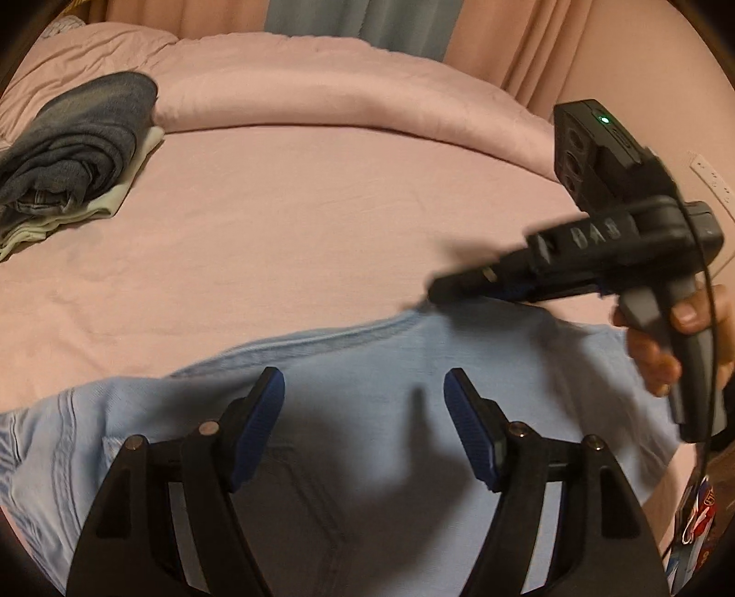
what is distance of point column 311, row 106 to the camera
Depth: 30.4 centimeters.
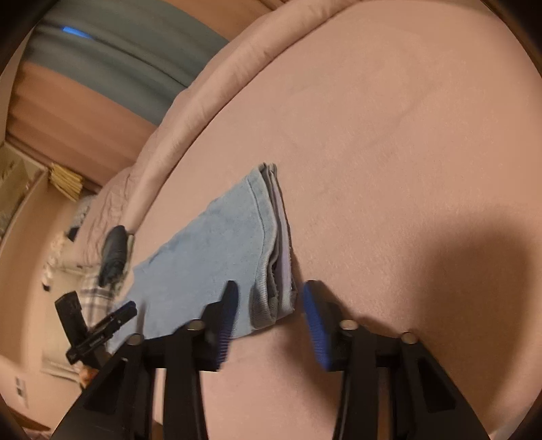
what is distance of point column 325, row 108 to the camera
Depth: 20.0 centimeters.
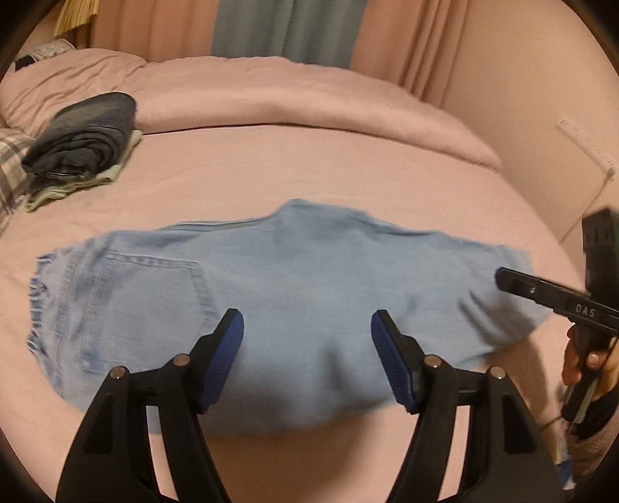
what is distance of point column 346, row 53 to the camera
Depth: 94.1 centimeters.
